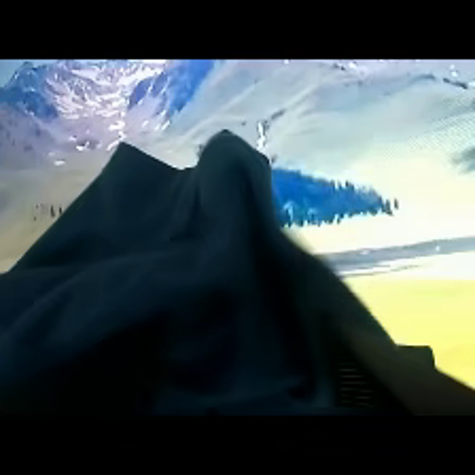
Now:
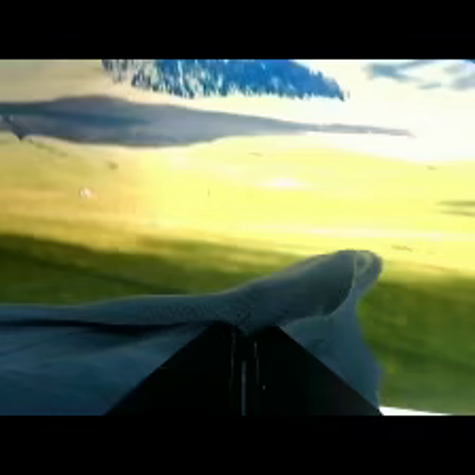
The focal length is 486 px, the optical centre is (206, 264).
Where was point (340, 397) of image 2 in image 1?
on the gripper
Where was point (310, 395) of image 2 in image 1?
on the gripper
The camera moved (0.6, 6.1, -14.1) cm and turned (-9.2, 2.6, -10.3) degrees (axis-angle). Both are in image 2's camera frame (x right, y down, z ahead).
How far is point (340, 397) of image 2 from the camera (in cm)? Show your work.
Same point in image 1: it moves with the camera, so can't triangulate
Depth by eye: about 10.9 cm
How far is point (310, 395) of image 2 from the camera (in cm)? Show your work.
Same point in image 1: it moves with the camera, so can't triangulate
Depth by eye: about 11.0 cm
